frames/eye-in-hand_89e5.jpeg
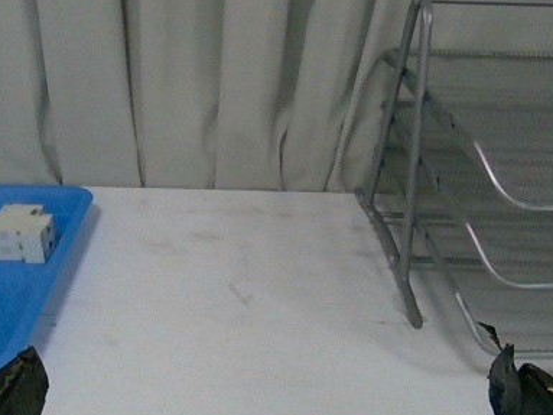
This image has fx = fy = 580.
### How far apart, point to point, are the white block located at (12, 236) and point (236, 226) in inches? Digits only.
9.8

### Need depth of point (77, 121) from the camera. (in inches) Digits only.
26.9

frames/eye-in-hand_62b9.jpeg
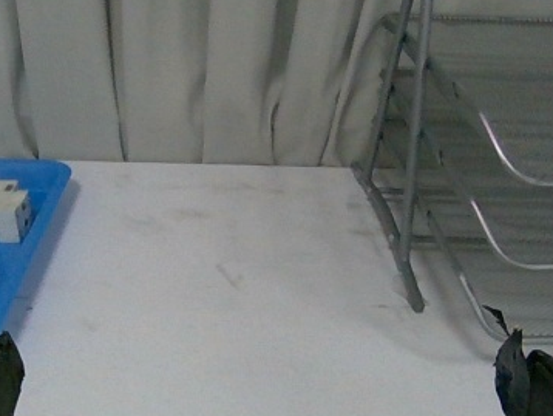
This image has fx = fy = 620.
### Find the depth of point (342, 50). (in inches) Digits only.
27.1

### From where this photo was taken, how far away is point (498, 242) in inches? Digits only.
18.8

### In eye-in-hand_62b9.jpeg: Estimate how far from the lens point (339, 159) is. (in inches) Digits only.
30.2

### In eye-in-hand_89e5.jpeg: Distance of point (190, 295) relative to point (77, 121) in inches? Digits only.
11.0

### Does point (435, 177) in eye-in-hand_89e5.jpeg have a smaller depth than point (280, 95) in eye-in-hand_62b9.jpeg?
Yes.

